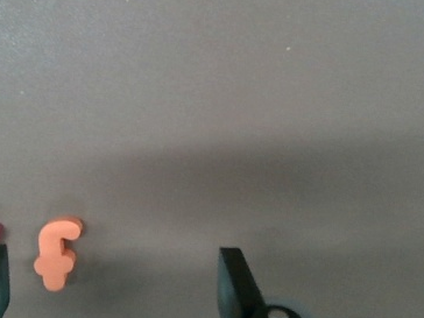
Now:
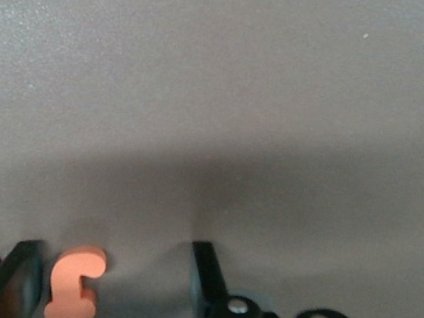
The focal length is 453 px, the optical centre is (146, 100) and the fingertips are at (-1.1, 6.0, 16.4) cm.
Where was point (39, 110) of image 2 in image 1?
[28, 111]
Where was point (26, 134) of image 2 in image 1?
[19, 130]
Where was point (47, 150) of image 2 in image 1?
[35, 143]
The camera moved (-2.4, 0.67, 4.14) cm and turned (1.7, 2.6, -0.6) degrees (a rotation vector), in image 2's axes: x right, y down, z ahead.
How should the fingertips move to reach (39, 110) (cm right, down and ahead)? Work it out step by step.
In image 1: (28, 111)
Lens distortion: small
With the camera's turn undone = (28, 111) rotated by (-1.7, -2.6, 0.6) degrees = (5, 123)
Shift in x = 5 - 39 = -34 px
Pixels from centre = 5 - 146 = -141 px
Depth = (focal length * move right - pixels from centre * move ahead) / shift = (453 * (-2.4) - (-141) * 4.14) / (-34) = (-1087.2 - (-583.74)) / (-34) = -503.46 / (-34) = 14.8 cm
Right of the camera = (x - centre x) * depth / focal length = (39 - 146) * 14.8 / 453 = -3.5 cm
Down from the camera = (y - centre y) * depth / focal length = (110 - 100) * 14.8 / 453 = 0.3 cm
Offset = (right, down, depth) - fingertips = (-3.5, 0.3, 14.8) - (-1.1, 6.0, 16.4) = (-2.4, -5.7, -1.6) cm
Between the fingers? no
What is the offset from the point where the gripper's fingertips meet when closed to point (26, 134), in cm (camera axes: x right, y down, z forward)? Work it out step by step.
In image 1: (19, 130)
Lens distortion: small
With the camera's turn undone = (19, 130) rotated by (-1.7, -2.6, 0.6) degrees = (-4, 143)
Shift in x = -4 - 26 = -30 px
Pixels from centre = -4 - 146 = -150 px
Depth = (focal length * move right - pixels from centre * move ahead) / shift = (453 * (-2.4) - (-150) * 4.14) / (-30) = (-1087.2 - (-621)) / (-30) = -466.2 / (-30) = 15.5 cm
Right of the camera = (x - centre x) * depth / focal length = (26 - 146) * 15.5 / 453 = -4.1 cm
Down from the camera = (y - centre y) * depth / focal length = (134 - 100) * 15.5 / 453 = 1.2 cm
Offset = (right, down, depth) - fingertips = (-4.1, 1.2, 15.5) - (-1.1, 6.0, 16.4) = (-3.0, -4.8, -0.9) cm
Between the fingers? no
